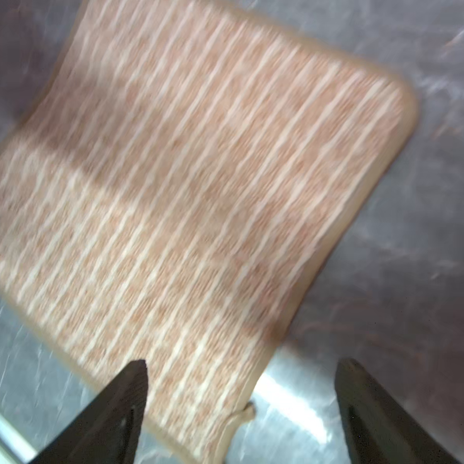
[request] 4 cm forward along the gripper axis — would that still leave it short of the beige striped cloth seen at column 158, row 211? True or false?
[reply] True
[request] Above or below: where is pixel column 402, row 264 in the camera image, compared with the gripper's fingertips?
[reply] Above
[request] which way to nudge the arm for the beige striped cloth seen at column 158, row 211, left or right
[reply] Left
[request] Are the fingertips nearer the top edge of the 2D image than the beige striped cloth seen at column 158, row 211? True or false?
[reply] False
